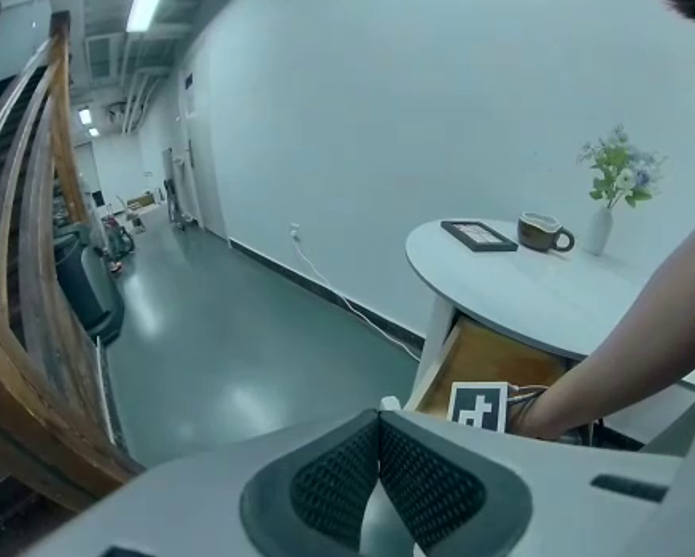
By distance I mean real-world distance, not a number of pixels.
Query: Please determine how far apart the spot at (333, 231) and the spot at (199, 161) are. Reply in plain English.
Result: 2057 mm
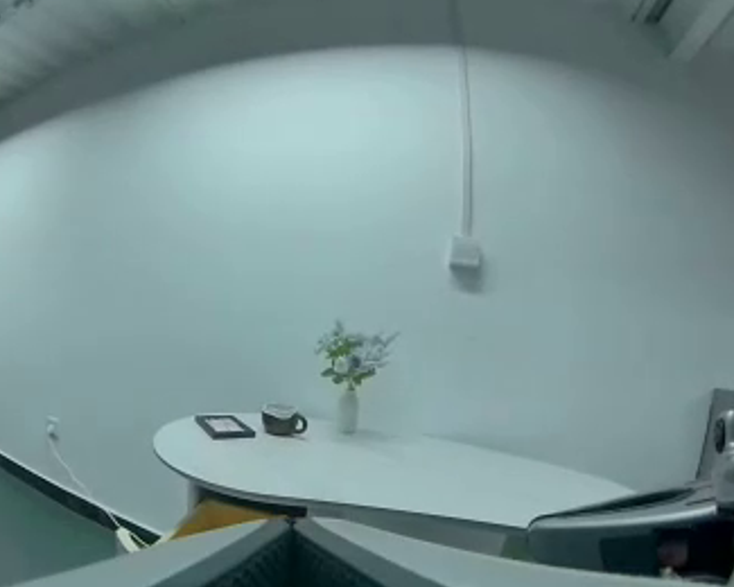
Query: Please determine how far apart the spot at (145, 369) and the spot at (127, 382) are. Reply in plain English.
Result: 116 mm
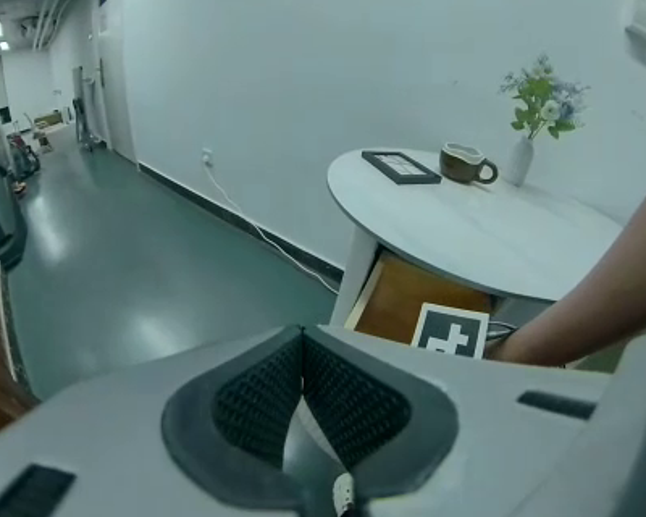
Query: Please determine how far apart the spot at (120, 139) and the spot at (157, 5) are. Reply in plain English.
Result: 1584 mm
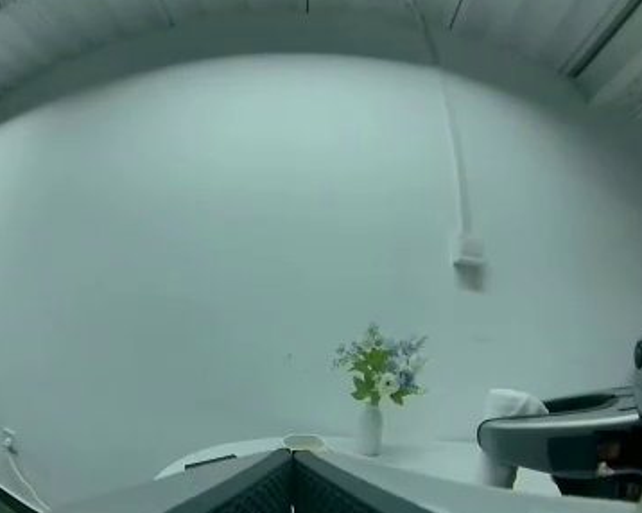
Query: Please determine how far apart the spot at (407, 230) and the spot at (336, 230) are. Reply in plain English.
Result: 222 mm
